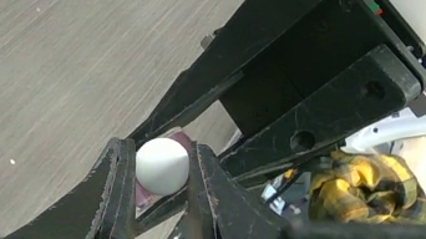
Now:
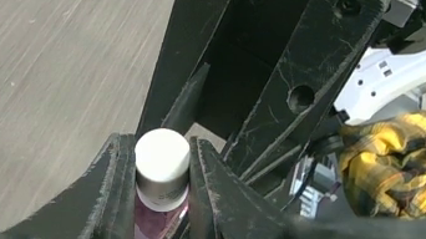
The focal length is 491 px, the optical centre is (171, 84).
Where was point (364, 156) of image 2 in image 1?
[339, 182]
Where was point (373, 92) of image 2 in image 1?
[375, 129]
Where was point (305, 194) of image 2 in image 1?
[275, 202]
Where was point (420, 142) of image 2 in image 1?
[390, 185]
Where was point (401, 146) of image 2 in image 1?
[373, 183]
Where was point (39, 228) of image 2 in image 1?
on the gripper
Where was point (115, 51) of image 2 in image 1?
[141, 9]
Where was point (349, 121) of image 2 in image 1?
[346, 148]
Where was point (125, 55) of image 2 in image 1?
[149, 16]
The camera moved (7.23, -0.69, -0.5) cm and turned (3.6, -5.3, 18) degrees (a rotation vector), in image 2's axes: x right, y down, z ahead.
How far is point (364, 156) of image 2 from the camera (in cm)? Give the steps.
Same point in image 1: (339, 182)
Lens distortion: small
With the camera's turn undone = (339, 182) rotated by (-3.6, 5.3, -18) degrees = (422, 151)
Parallax in x = 422 − 364 = 58 px
Pixels from centre = 422 − 171 = 251 px
Depth = (focal length × move right − pixels from centre × move ahead) ÷ parallax = (491 × 7.23 − 251 × (-0.5)) ÷ 58 = (3549.93 − (-125.5)) ÷ 58 = 3675.43 ÷ 58 = 63.4 cm
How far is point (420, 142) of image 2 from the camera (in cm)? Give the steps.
Same point in image 1: (390, 185)
Lens distortion: small
With the camera's turn undone = (390, 185) rotated by (-3.6, 5.3, -18) degrees = (476, 138)
Parallax in x = 476 − 420 = 56 px
Pixels from centre = 476 − 171 = 305 px
Depth = (focal length × move right − pixels from centre × move ahead) ÷ parallax = (491 × 7.23 − 305 × (-0.5)) ÷ 56 = (3549.93 − (-152.5)) ÷ 56 = 3702.43 ÷ 56 = 66.1 cm
